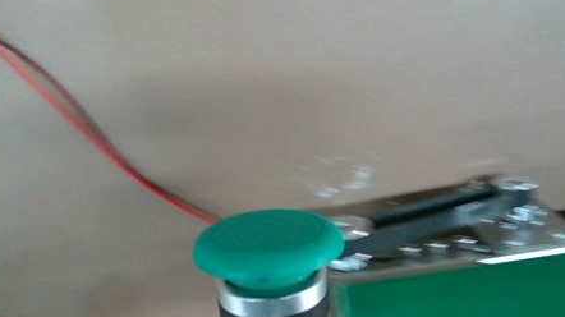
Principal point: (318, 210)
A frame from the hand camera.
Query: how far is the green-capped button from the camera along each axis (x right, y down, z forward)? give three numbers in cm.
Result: -1.2, 1.0, 12.5
